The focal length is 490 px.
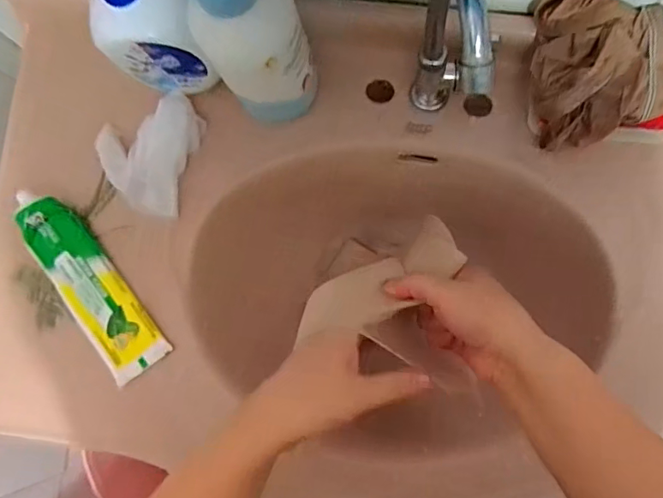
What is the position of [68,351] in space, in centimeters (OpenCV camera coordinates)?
(-24.5, 10.0, 49.8)

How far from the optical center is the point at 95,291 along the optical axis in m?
0.481

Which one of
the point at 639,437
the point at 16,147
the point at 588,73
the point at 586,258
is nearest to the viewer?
the point at 639,437

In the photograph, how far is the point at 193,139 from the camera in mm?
499

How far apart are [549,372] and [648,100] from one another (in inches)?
9.82

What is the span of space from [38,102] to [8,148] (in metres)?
0.057

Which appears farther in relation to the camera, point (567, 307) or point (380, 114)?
point (380, 114)

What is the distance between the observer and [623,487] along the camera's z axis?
255 mm

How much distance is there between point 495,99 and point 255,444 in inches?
14.66

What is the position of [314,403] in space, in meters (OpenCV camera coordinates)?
(-0.009, 0.100, 0.312)

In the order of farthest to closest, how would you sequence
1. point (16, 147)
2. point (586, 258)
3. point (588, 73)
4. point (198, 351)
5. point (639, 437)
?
point (16, 147), point (198, 351), point (586, 258), point (588, 73), point (639, 437)

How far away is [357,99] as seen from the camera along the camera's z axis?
0.496m

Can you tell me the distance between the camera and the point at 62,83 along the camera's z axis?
57.3 cm

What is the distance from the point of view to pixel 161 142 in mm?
490

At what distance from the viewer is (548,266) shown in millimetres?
450

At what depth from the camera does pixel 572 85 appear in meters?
0.389

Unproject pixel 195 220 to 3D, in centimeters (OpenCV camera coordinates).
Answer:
(-12.6, -2.5, 49.4)

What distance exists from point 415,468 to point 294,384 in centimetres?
17.9

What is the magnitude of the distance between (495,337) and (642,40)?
28.4cm

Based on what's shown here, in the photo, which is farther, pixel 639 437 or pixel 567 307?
pixel 567 307

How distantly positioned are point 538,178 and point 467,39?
209mm

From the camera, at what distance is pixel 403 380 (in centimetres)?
32.1
